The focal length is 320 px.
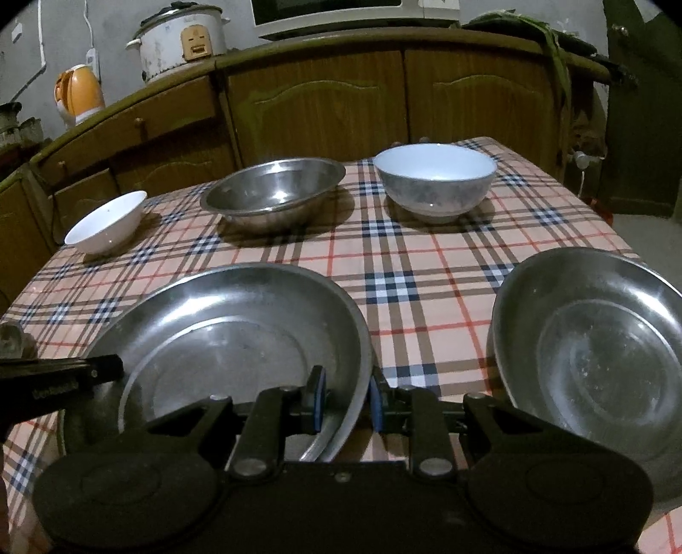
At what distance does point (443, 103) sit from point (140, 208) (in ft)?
1.917

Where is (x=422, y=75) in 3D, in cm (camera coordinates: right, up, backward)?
(15.8, 44.4, -50.4)

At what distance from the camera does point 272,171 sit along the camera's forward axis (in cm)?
39.2

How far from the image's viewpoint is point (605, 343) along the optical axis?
170 mm

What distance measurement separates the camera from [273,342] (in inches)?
7.75

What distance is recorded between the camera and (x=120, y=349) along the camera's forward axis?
0.186 m

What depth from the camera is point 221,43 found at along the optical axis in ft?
2.134

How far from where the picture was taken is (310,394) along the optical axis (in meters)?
0.101

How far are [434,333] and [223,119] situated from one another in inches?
25.56

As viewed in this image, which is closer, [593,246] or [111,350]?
[111,350]

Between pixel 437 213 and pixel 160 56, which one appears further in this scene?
pixel 160 56

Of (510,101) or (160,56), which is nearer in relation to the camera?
(510,101)

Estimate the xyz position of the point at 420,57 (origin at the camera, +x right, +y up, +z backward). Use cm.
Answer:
(15.2, 47.5, -47.9)

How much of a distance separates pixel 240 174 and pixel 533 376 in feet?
1.294

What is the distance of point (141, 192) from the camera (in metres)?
0.405

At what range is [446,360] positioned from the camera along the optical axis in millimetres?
187

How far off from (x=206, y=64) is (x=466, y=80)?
1.790 ft
